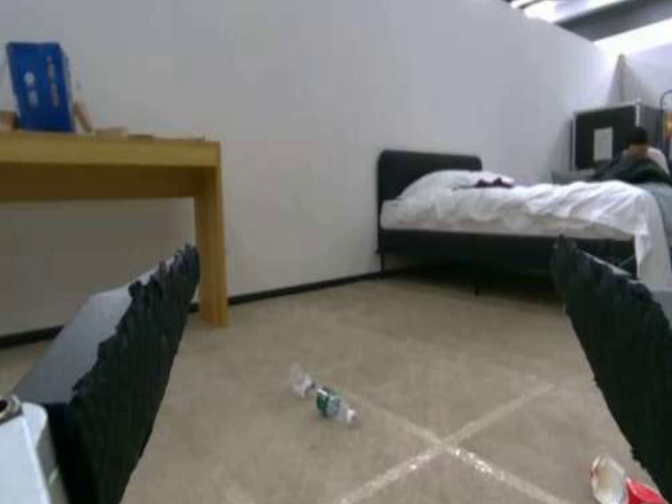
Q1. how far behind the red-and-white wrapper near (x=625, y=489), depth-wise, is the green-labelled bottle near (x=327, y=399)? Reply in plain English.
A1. It's 0.47 m deeper.

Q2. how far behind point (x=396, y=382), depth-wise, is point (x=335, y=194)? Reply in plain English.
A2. It's 1.80 m deeper.

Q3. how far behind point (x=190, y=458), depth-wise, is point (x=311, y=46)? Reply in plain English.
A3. It's 2.06 m deeper.

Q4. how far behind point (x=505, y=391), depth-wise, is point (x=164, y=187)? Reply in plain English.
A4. It's 1.09 m deeper.

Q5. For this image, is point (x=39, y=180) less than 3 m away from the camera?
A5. yep

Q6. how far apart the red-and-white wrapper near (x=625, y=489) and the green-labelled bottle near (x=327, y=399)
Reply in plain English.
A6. Around 0.79 m.

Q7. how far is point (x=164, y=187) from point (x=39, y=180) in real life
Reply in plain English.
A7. Somewhere around 0.61 m.

